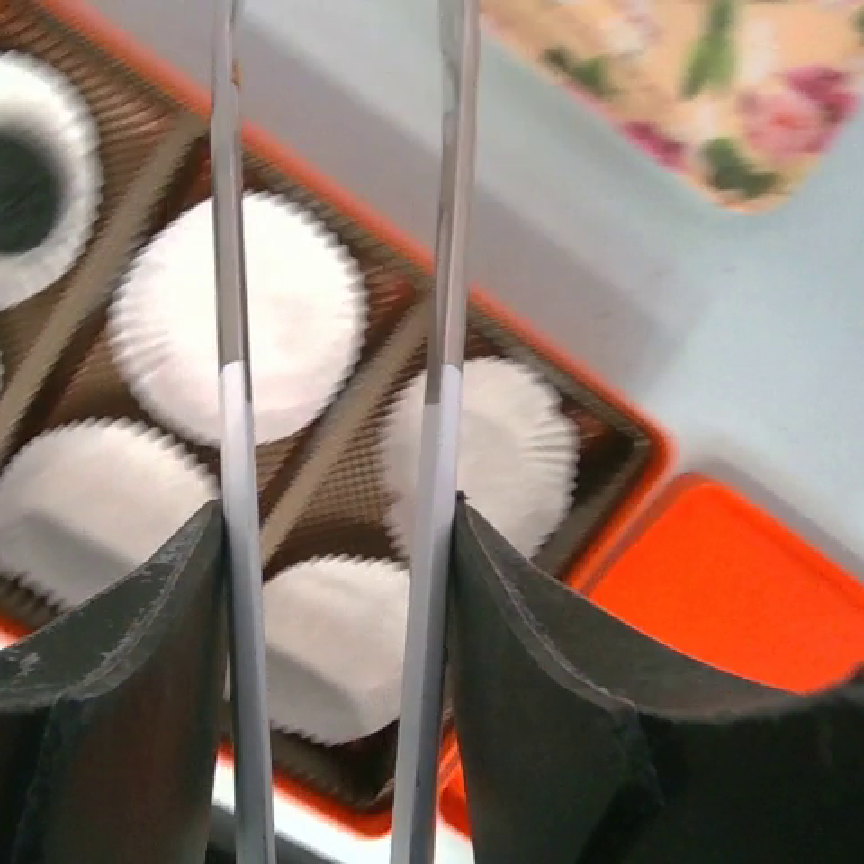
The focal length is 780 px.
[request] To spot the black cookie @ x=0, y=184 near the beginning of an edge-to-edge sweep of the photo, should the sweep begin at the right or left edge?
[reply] left
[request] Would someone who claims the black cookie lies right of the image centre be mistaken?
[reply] yes
